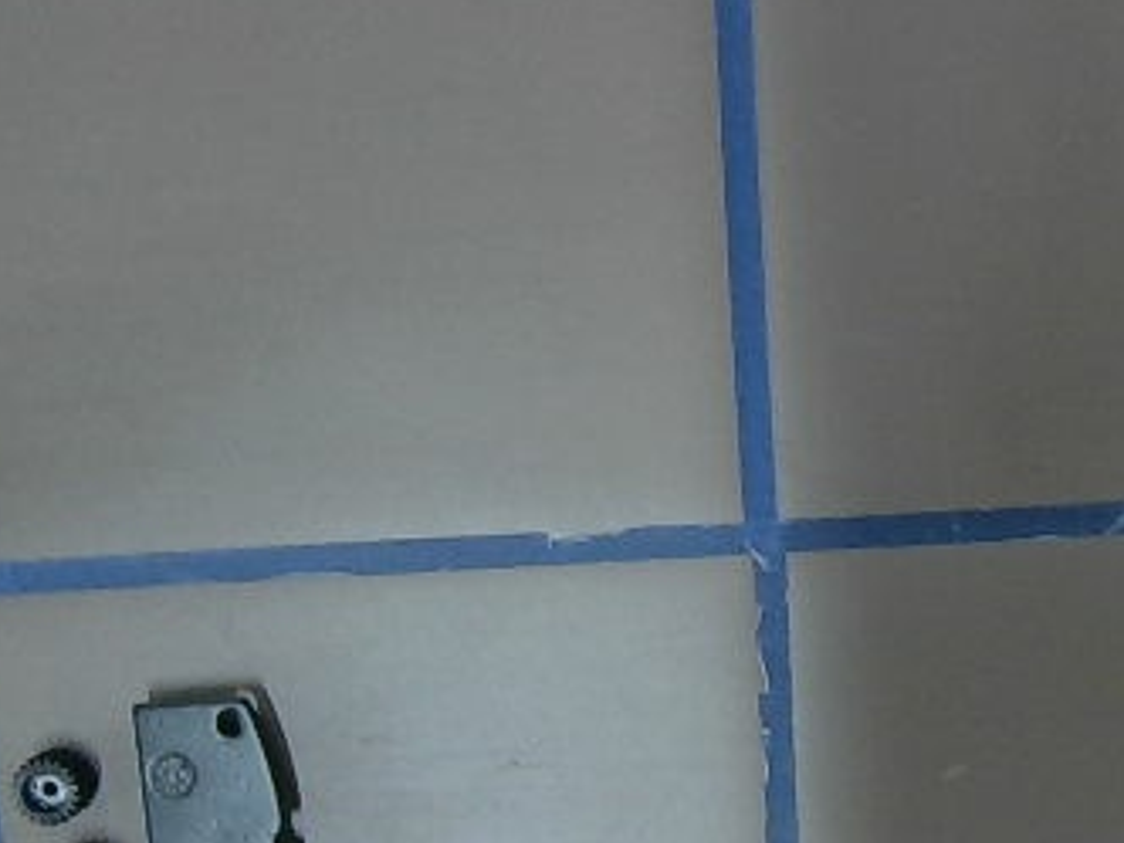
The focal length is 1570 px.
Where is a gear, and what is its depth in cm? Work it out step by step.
Position in the image: (55, 780)
Opposite edges: (18, 804), (97, 765)
Size in pixels = √((97 − 18)² + (804 − 765)²) = 88 px
Actual size ≈ 2.5 cm
Distance from the camera = focal length × actual size / size in pixels = 1570 × 2.5 / 88 = 44.6 cm
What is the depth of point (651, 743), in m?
0.47
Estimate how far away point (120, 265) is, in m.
0.45
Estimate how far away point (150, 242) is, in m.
0.44
